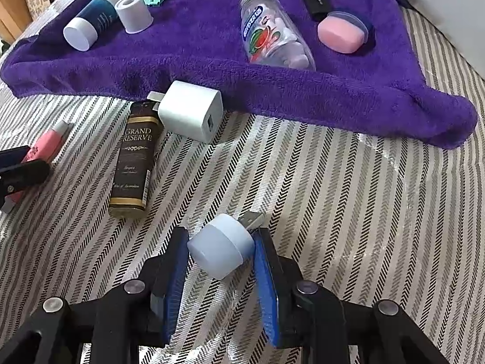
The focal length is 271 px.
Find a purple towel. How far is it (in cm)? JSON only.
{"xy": [215, 74], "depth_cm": 13.9}
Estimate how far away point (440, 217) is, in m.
0.114
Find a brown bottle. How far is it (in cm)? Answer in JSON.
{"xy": [133, 159], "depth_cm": 15.4}
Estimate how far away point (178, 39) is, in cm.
20.9
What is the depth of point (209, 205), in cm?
14.3
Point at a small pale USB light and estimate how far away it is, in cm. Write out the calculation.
Pixel: (220, 250)
Edge pixels: (214, 218), (247, 259)
Size in the image = sqrt((247 - 214)^2 + (259 - 218)^2) = 53 px
Real size ≈ 2.2 cm
Depth = focal length * real size / size in the image = 271 * 2.2 / 53 = 11.2 cm
